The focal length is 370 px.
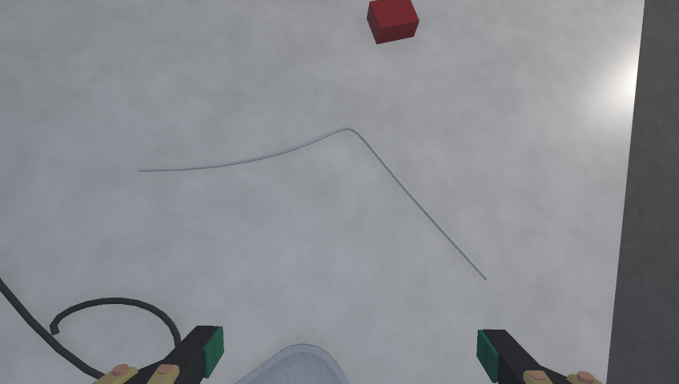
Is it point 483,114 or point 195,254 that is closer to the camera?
point 195,254

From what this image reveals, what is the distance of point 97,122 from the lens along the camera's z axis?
1.549ft

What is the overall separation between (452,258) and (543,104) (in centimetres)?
26.3

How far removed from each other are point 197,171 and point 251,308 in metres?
0.18

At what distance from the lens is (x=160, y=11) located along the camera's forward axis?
0.53m

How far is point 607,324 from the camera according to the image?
43.5 centimetres

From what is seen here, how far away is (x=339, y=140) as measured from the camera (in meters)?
0.49

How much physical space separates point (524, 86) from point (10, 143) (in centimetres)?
67.9

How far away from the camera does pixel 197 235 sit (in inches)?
17.18

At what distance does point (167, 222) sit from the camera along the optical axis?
0.44 meters

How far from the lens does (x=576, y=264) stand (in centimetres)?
45.5

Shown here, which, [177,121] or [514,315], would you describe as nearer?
[514,315]

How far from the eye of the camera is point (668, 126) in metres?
1.25

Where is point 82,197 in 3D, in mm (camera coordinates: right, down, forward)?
(-305, 6, 442)

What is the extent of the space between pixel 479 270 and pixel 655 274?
1.01 meters

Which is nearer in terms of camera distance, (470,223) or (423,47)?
(470,223)

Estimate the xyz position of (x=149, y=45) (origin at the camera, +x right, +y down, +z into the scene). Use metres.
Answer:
(-0.262, -0.202, 0.512)
